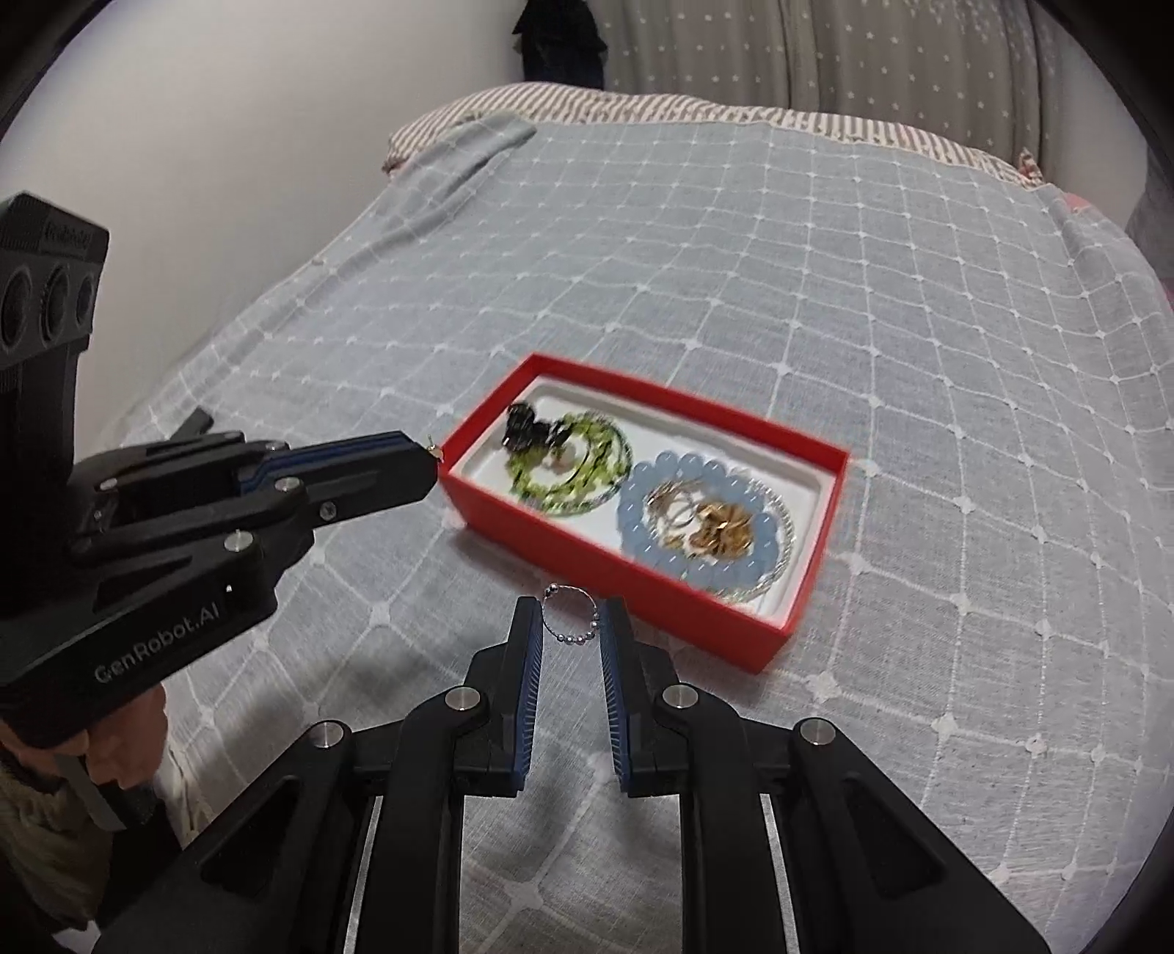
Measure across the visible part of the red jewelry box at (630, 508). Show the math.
Real size ≈ 10.5 cm
Edge pixels: (596, 593), (679, 391)
Size in the image = sqrt((679 - 596)^2 + (593 - 391)^2) = 218 px
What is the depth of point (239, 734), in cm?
18.1
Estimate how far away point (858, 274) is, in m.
0.389
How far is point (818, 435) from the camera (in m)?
0.253
